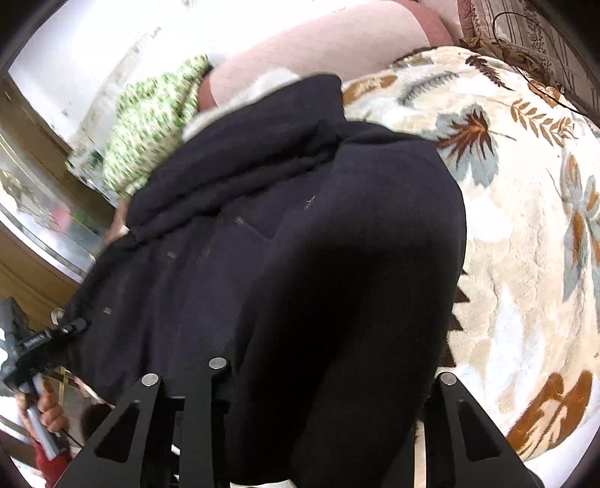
### Which lies at the greater depth: the spot at pixel (384, 68) or the spot at pixel (219, 222)?
The spot at pixel (384, 68)

### Which lies at the greater depth: the spot at pixel (188, 324) or the spot at pixel (286, 171)?
The spot at pixel (286, 171)

### Which lies at the greater depth: the spot at pixel (152, 166) or the spot at pixel (414, 129)?
The spot at pixel (152, 166)

